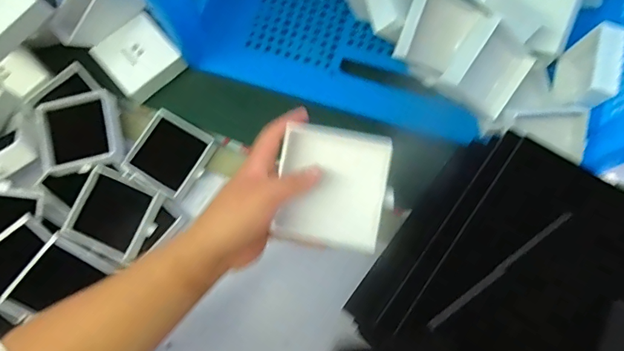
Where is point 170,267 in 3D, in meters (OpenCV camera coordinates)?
(-0.106, 0.068, 0.329)

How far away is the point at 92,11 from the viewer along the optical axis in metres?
0.577

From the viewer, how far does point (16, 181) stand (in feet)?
1.885

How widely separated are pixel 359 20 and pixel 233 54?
0.189 m

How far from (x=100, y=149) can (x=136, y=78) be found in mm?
117

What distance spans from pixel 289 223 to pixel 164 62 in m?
0.369

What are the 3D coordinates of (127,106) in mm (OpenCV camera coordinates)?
(-268, -101, 643)

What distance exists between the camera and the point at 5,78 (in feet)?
2.019

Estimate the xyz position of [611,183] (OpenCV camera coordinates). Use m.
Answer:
(0.372, 0.009, 0.549)

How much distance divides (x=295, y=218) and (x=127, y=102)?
0.394 meters

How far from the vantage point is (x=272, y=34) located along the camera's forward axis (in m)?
0.641

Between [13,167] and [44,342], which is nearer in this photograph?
[44,342]

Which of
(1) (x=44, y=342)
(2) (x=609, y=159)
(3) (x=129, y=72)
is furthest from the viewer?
(3) (x=129, y=72)

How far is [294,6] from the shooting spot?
0.651m

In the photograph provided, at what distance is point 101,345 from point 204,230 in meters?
0.129

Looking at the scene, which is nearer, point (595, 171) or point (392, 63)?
point (595, 171)

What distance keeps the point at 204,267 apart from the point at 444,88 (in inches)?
15.62

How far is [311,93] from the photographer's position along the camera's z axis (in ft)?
2.055

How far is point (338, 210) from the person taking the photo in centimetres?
36.4

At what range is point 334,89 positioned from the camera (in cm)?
62.4

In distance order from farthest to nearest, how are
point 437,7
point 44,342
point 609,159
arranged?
point 437,7 > point 609,159 > point 44,342

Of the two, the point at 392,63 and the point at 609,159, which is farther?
the point at 392,63

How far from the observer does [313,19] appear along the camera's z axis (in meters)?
0.644
